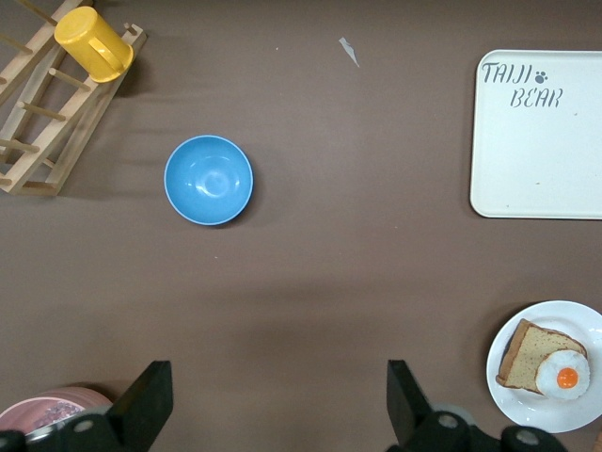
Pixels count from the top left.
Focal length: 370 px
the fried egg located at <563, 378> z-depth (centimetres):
57.4
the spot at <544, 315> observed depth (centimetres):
58.9
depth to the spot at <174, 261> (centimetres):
60.8
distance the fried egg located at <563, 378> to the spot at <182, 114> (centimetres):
74.4
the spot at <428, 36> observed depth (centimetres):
57.8
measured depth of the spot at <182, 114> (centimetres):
59.0
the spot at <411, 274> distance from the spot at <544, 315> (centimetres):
22.3
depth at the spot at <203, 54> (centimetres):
58.3
